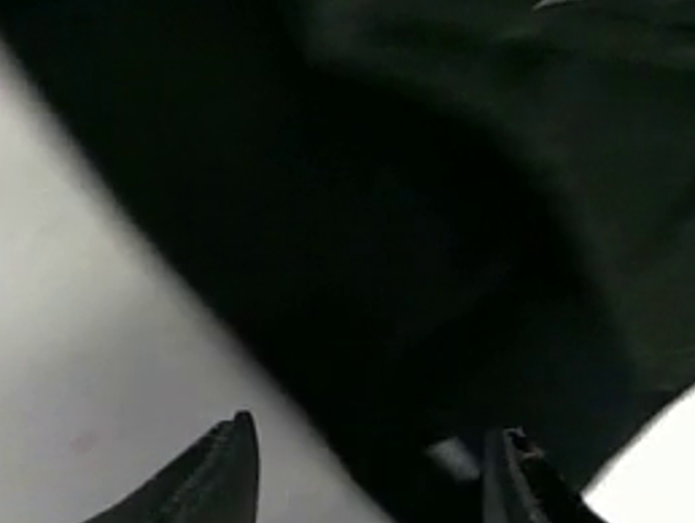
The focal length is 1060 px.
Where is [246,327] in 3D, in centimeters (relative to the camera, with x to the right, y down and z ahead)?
(-1.8, 1.2, 18.8)

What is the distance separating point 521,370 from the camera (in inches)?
8.33

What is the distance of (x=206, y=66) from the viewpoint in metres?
0.193

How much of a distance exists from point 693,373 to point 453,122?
0.232 ft

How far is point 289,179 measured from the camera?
19.7 centimetres

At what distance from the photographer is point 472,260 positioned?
0.209 metres

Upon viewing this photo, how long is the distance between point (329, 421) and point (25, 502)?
5.5 centimetres

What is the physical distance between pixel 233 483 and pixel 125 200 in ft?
0.248

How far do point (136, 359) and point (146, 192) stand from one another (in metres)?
0.029

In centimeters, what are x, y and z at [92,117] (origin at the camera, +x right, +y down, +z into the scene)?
(-4.3, -2.4, 18.5)

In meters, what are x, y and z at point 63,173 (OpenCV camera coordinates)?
(-0.048, -0.014, 0.182)

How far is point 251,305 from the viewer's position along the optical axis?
190 millimetres

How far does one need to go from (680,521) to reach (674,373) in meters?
0.050

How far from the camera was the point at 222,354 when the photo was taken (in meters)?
0.191

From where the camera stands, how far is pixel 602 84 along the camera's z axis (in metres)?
0.155

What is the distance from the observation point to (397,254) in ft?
0.668

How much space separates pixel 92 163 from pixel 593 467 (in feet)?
0.384

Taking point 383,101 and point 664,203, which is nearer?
point 664,203

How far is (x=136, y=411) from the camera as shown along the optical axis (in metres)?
0.182
